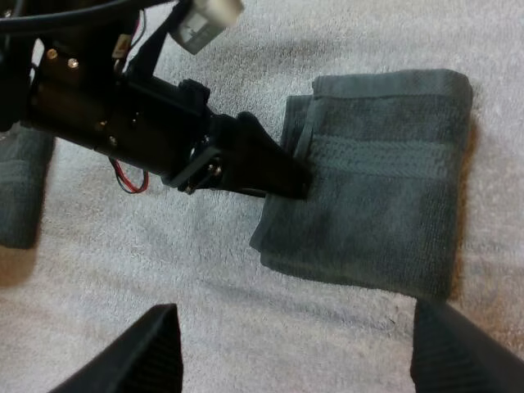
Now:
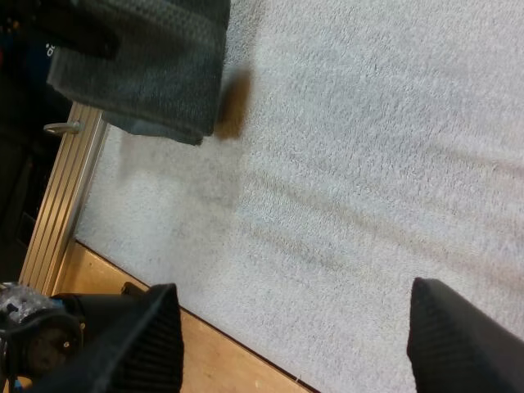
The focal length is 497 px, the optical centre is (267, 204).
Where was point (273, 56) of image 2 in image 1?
hidden
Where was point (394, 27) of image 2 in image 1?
hidden
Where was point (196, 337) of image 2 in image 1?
out of view
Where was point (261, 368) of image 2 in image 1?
out of view
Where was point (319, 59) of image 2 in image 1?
hidden
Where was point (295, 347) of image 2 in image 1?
out of view
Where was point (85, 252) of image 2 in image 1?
out of view
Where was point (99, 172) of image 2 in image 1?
out of view
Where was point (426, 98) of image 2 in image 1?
hidden
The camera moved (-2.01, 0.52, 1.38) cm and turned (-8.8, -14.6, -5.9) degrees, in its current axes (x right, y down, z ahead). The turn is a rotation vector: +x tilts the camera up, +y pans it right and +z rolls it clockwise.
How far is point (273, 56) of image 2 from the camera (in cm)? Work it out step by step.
Match in image 1: hidden, so can't triangulate
Depth ≈ 49.8 cm
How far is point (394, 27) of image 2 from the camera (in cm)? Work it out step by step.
Match in image 1: hidden, so can't triangulate
Depth ≈ 41.6 cm
